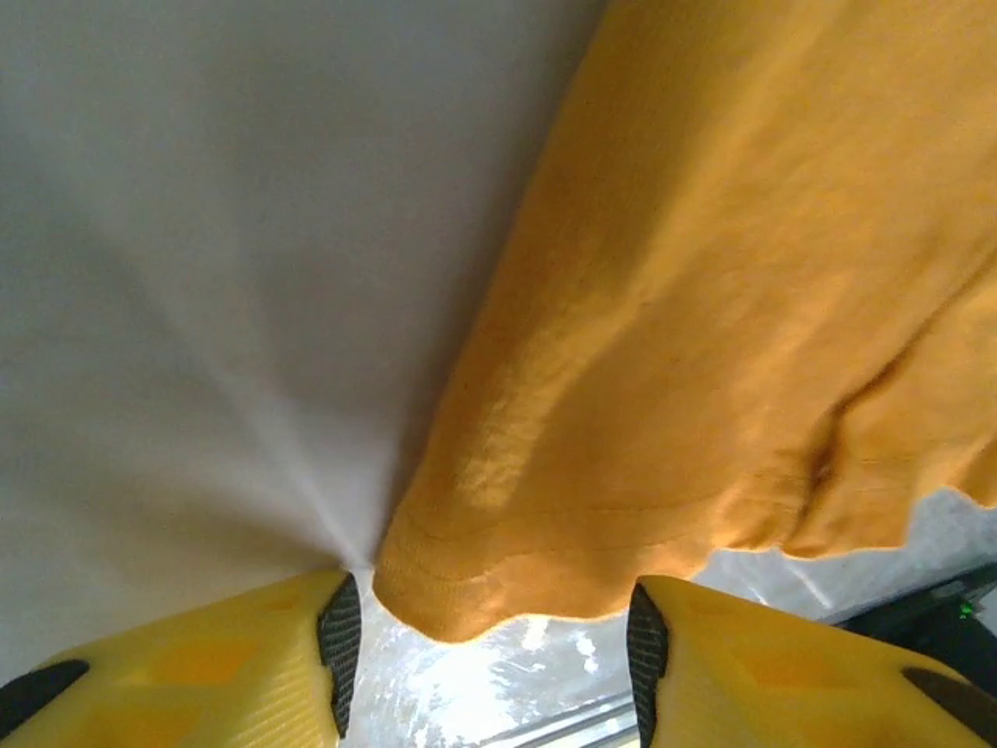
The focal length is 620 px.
1. Looking at the image, how far left or right of the fingertips is the orange cloth seen at (732, 349), in meters? Leave out the unit. Count right as positive.
0.036
2. What's the approach-axis offset to the orange cloth seen at (732, 349) from the fingertips, in meters? Leave out the unit.
0.016
